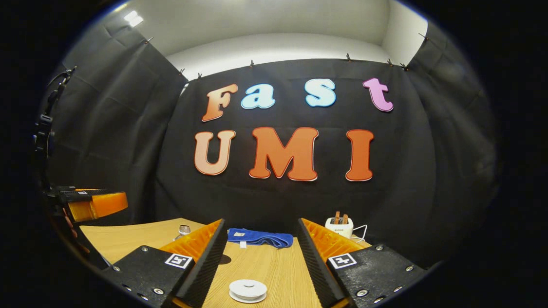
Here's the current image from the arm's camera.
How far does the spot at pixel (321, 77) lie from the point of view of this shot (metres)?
0.952 metres

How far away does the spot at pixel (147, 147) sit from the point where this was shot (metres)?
0.831 metres

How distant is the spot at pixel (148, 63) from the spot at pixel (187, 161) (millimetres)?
1153 millimetres

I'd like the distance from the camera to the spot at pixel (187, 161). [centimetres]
91.9 centimetres

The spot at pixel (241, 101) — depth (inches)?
39.8 inches

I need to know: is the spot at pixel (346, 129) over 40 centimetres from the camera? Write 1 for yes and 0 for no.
1

